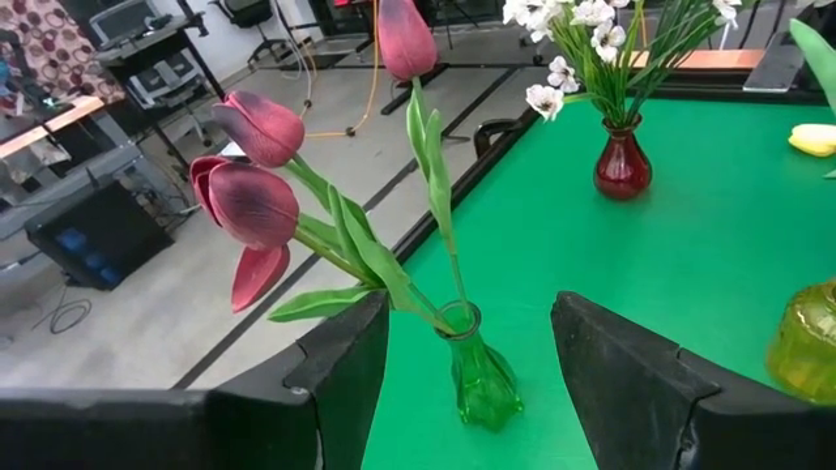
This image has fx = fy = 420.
Which direction, left or right as seen by the camera, moves the green vase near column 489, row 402 horizontally farther from the maroon tulip near column 244, row 196?
A: right B: left
=> A
In the picture, if the green vase slid a little to the left, would the sideways gap between the green vase and the maroon tulip near column 244, row 196 widen?
A: yes B: no
=> B
If a portrait-mode effect kept the foreground crisp and blurred the background, which of the maroon tulip near column 244, row 196 or the green vase would end up sharper?
A: the green vase B: the maroon tulip
=> B
To slide the red tulip near column 265, row 128 toward the centre of the photo, which side of it should you push on, right or left?
A: left B: right
=> A
